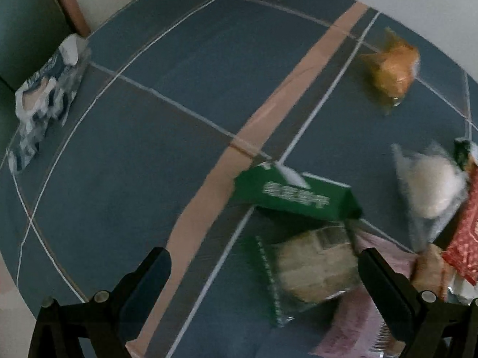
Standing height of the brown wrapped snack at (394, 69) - 5 cm
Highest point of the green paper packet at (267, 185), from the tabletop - 4 cm
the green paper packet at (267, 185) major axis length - 8 cm
